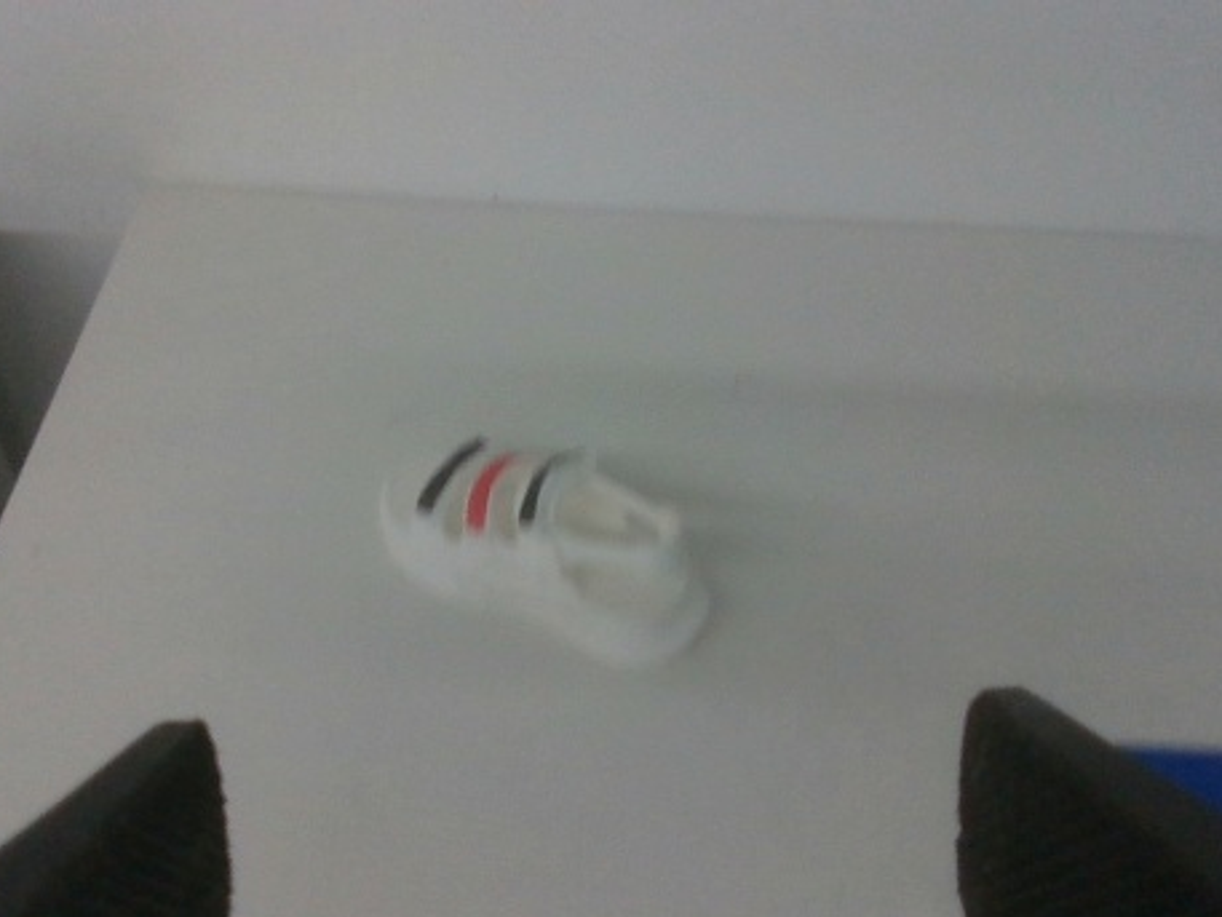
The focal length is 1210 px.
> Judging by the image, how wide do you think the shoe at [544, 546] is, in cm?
About 6.4 cm, judging by the image.
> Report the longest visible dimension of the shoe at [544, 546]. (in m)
I'd say 0.113 m.
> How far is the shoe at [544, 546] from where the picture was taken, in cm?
The depth is 40.6 cm.
